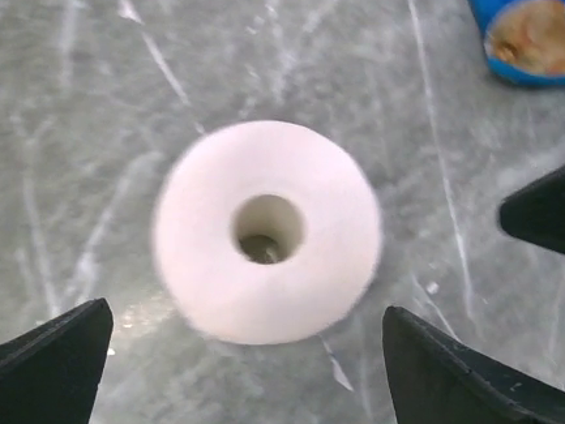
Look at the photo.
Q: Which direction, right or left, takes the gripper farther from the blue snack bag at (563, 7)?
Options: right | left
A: left
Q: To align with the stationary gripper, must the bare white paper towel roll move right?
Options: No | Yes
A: No
